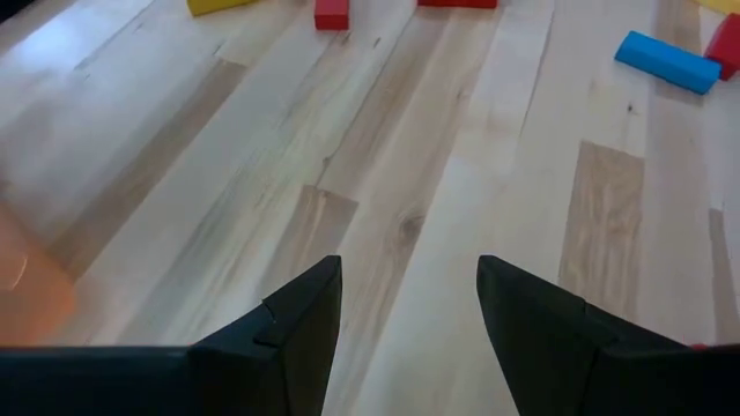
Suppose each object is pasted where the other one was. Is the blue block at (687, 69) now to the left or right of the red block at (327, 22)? left
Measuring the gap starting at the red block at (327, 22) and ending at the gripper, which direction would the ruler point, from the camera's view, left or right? right
